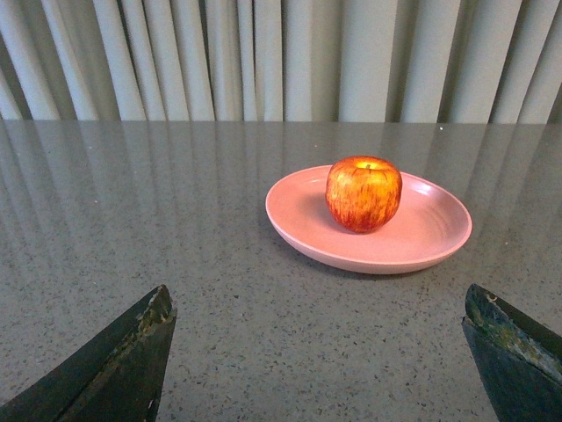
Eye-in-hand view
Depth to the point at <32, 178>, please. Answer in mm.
463 mm
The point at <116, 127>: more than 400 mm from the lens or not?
yes
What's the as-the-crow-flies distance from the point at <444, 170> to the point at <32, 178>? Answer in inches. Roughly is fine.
22 in
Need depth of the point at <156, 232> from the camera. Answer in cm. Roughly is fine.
35 cm
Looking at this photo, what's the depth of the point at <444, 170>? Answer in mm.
504 mm
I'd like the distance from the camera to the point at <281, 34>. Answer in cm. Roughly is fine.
63 cm
